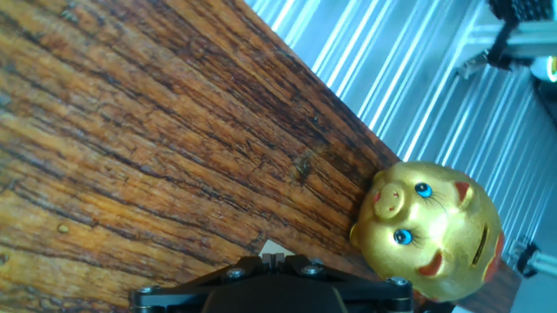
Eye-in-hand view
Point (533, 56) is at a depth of 0.459 m.
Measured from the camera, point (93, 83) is 0.236 m away.
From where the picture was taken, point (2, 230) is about 0.220 m away.
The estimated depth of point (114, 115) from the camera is 0.247 m.
